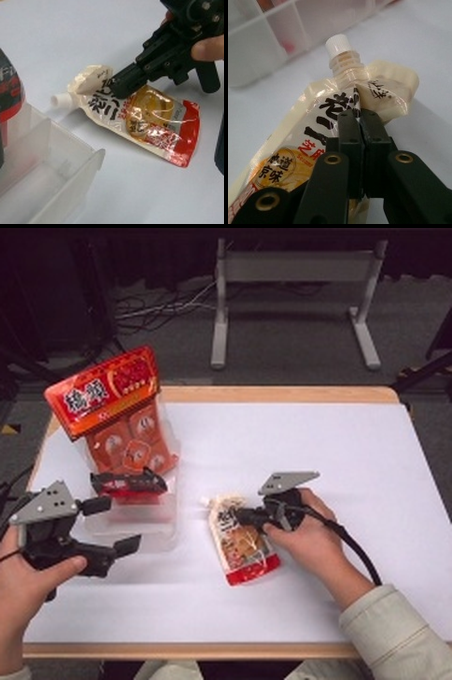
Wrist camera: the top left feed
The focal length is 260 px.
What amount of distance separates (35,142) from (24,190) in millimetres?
50

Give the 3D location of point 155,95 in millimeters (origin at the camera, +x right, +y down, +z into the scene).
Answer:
(54, -21, 336)

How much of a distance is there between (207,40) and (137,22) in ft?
0.85

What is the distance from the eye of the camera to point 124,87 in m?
0.30

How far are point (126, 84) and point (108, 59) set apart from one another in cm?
11.5

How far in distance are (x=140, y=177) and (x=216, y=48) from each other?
0.15 m

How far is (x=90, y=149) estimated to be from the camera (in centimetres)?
21.5

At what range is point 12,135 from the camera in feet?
0.76

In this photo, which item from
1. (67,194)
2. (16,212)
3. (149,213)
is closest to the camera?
(67,194)

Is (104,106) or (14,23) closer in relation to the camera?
(104,106)

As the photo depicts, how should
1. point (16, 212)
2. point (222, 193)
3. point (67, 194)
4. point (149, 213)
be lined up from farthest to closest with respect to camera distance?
1. point (222, 193)
2. point (149, 213)
3. point (16, 212)
4. point (67, 194)

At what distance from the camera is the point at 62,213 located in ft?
0.60

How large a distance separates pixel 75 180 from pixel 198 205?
0.498 ft

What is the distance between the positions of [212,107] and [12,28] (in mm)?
328

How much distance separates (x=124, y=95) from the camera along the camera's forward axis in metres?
0.31

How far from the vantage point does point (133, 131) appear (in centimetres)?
29.4

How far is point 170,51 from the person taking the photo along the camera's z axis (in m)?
0.29

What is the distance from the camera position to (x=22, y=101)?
19.1 cm

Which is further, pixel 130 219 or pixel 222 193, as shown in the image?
pixel 222 193

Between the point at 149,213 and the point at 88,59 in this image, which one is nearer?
the point at 149,213

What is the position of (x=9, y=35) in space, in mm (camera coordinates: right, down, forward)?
(-161, -119, 404)

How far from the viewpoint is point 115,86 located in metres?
0.30

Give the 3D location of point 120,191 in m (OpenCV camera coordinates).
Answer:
(0.008, 0.078, 0.252)
